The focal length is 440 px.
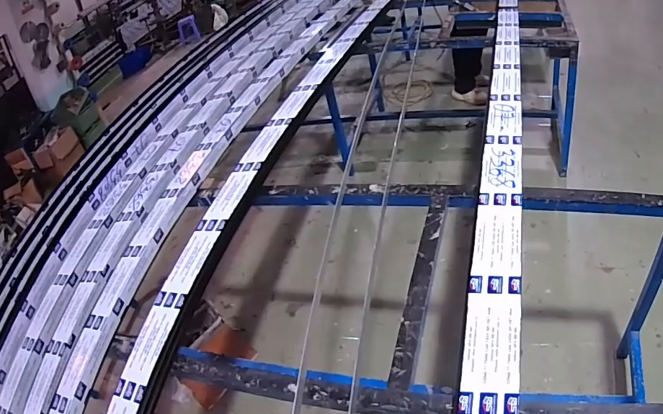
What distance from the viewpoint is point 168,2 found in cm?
559.6

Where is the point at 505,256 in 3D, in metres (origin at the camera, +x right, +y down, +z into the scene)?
(0.346, 0.097, 0.830)

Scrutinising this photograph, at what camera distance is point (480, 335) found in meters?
0.714

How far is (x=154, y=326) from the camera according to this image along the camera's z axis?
0.970m

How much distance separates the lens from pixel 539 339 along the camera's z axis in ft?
4.957

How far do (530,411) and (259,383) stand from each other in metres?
0.526

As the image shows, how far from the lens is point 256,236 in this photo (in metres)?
2.339

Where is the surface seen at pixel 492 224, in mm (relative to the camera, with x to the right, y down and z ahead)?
(342, 34, 900)

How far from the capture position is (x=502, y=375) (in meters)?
0.647

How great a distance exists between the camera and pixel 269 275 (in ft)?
7.192

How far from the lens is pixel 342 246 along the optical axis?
2.197 m

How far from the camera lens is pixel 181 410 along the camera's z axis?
1.716 meters

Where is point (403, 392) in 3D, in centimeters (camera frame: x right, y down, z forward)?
(11.7, 32.9, 73.3)
